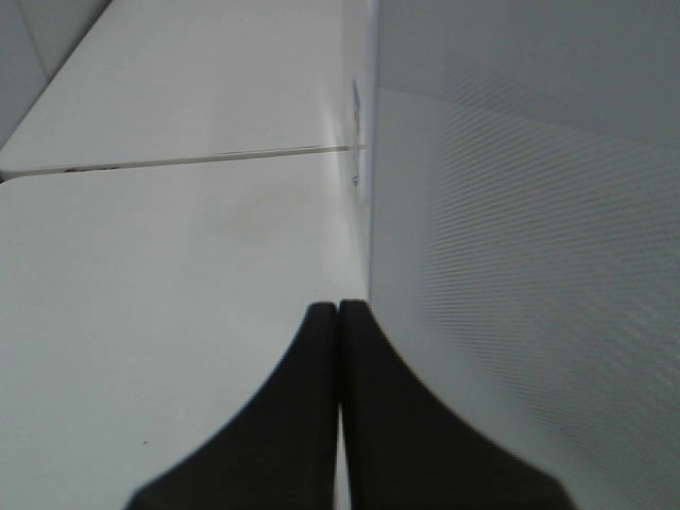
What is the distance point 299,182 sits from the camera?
0.497m

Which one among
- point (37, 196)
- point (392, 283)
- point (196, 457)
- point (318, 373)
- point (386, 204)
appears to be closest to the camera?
point (196, 457)

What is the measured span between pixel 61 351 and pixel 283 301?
0.151 m

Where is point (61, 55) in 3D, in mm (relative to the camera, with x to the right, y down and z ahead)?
(-380, -242, 727)

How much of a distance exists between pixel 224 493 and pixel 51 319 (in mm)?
378

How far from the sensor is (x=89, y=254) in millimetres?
430

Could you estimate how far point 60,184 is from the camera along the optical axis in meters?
0.510

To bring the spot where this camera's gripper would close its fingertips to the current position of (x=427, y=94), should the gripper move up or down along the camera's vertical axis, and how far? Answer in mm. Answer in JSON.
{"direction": "up", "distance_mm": 88}

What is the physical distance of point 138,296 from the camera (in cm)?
39.1

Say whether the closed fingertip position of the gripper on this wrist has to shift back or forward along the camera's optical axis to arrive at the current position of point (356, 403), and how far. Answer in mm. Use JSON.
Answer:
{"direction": "back", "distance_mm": 41}

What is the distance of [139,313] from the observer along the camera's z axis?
37.9 centimetres

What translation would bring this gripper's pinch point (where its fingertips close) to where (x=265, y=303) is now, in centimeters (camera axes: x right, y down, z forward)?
(-5.3, 2.0, 26.0)

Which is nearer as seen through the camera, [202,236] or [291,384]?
[291,384]

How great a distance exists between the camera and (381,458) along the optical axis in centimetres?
6.3

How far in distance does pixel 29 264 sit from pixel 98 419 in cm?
17.3

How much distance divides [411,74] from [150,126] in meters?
0.442

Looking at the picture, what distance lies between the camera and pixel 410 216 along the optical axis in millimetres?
263

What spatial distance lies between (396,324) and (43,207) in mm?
353

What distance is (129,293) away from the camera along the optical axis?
1.292ft

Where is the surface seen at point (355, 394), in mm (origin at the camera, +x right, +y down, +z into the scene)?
(3, 26, 82)

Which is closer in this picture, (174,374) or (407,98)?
(407,98)

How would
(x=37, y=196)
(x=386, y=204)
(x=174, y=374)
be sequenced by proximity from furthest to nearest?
(x=37, y=196)
(x=174, y=374)
(x=386, y=204)

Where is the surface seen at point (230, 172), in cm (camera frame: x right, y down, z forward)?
(-10.6, -5.8, 51.4)

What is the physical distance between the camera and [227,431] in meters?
0.071

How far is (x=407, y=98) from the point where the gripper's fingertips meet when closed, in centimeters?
14.4

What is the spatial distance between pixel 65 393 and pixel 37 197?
0.239 meters

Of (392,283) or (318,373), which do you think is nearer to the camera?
(318,373)
